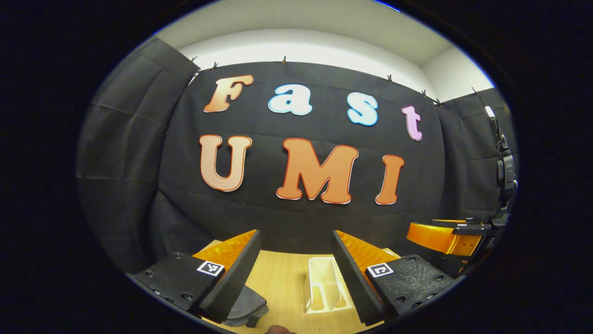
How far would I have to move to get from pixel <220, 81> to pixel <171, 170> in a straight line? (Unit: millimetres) Roughly 762 millimetres in a straight line.
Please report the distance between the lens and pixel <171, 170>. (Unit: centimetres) It's about 72.6 centimetres away.
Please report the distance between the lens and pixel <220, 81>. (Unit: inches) Roughly 29.6 inches from the viewpoint.
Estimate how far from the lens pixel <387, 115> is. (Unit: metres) It's roughly 0.744 metres from the lens.
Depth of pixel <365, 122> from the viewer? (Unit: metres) Depth: 0.727 metres.
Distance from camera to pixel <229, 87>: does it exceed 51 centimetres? Yes
